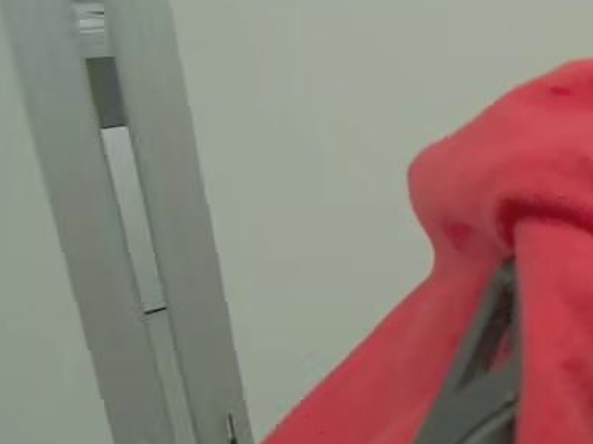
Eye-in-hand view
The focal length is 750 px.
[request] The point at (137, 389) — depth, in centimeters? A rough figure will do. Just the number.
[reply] 53
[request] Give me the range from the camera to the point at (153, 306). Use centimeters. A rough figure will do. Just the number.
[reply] 52
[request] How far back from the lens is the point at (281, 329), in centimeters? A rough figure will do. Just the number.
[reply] 55
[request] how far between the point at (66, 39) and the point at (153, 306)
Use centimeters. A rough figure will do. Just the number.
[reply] 17
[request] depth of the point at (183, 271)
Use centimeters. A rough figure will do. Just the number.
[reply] 53
